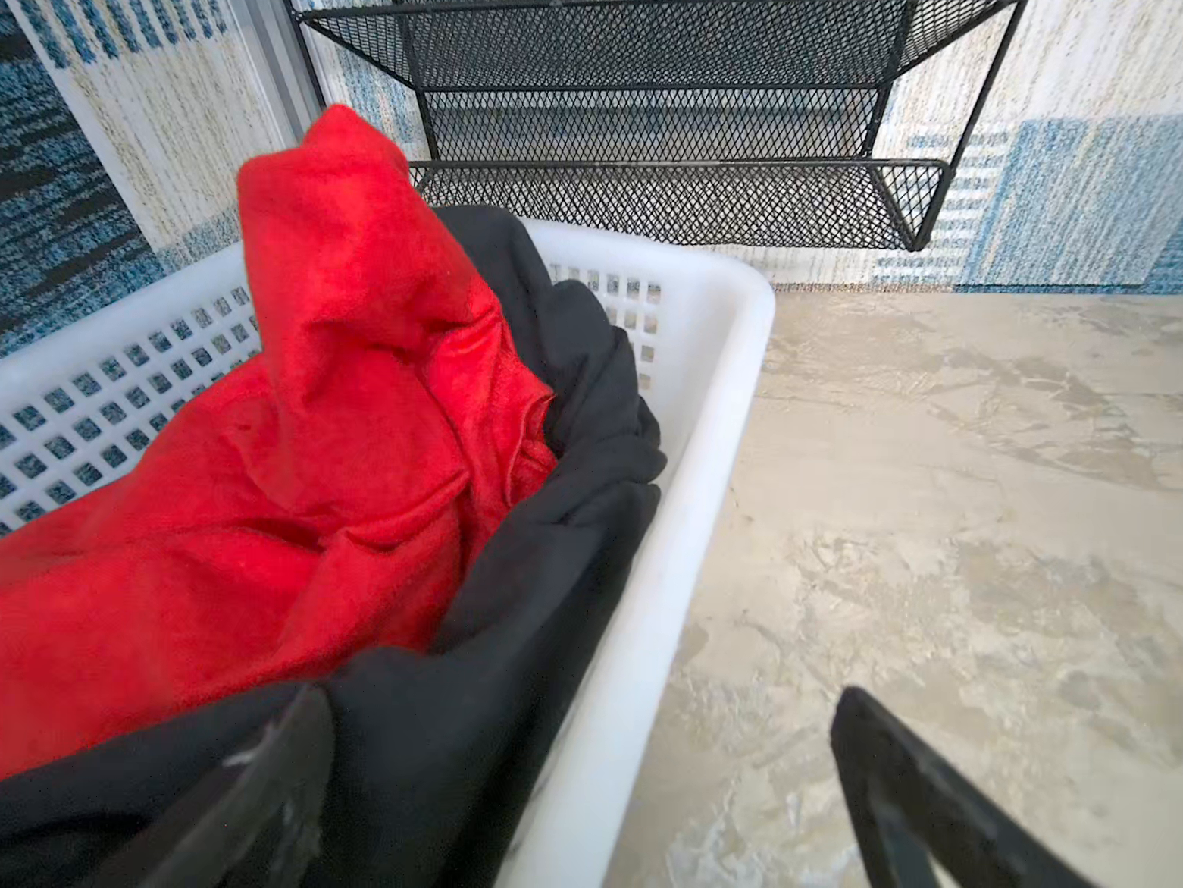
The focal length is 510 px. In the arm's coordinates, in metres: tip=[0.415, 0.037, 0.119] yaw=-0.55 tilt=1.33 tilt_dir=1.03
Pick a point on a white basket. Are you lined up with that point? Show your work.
White basket: at (701, 450)
Spot straight below the gripper: (581, 721)
Gap right in the picture ≈ 0.034 m
Gap up in the picture ≈ 0.065 m
Picture right, in the arm's axes = (cos(yaw), sin(yaw)) = (cos(-0.55), sin(-0.55)) = (0.853, -0.523)
Picture up, in the arm's axes = (-sin(yaw), cos(yaw)) = (0.523, 0.853)
Move = gap right × picture right + gap up × picture up = 0.034 × (0.853, -0.523) + 0.065 × (0.523, 0.853) = (0.063, 0.038) m
Goal = tip + move = (0.415, 0.037) + (0.063, 0.038) = (0.478, 0.075) m
Length of the move = √(0.063² + 0.038²) = 0.074 m
Lined up (within 0.02 m)? 0.074 ≥ 0.02, so no
